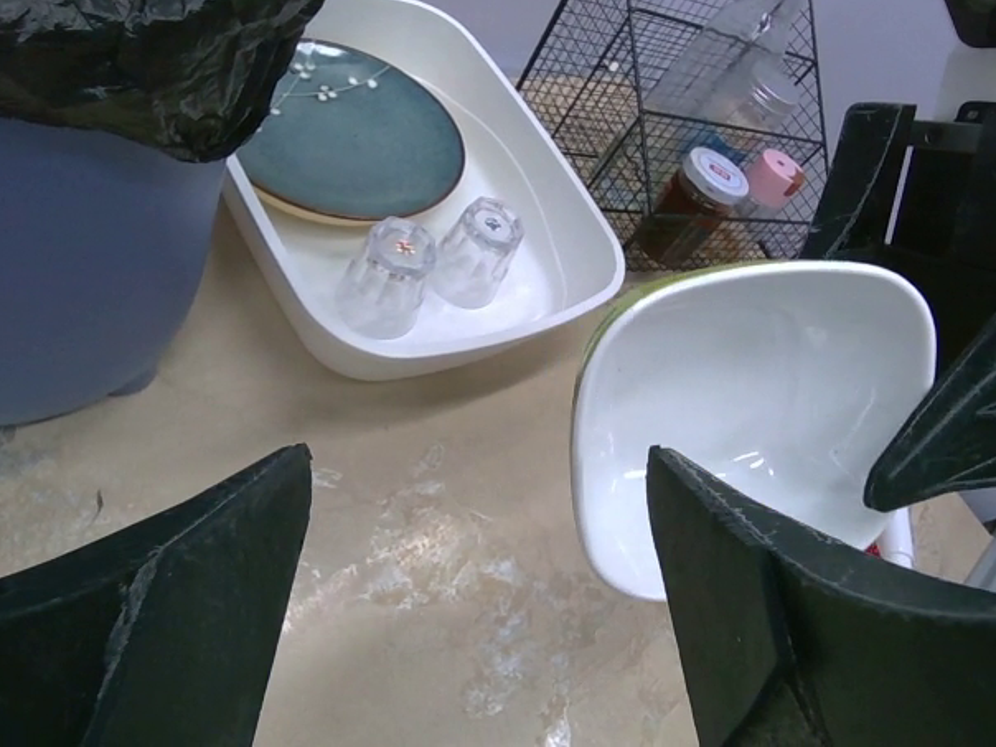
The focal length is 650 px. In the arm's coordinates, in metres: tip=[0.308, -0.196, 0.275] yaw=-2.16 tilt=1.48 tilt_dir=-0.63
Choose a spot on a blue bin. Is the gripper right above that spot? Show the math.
Blue bin: pixel (93, 226)
Where the gripper would land: (295, 667)
Offset right in the picture: about -0.119 m
Offset up in the picture: about 0.102 m
Picture right, in the arm's axes = (cos(yaw), sin(yaw)) = (cos(-2.16), sin(-2.16)) = (-0.556, -0.831)
Picture up, in the arm's axes = (-sin(yaw), cos(yaw)) = (0.831, -0.556)
Move = offset right * picture right + offset up * picture up = -0.119 * (-0.556, -0.831) + 0.102 * (0.831, -0.556) = (0.151, 0.042) m
Goal = tip + move = (0.308, -0.196) + (0.151, 0.042) = (0.459, -0.154) m
Length of the move = sqrt(0.151^2 + 0.042^2) = 0.157 m
Lined up (within 0.02 m)? 0.157 >= 0.02, so no
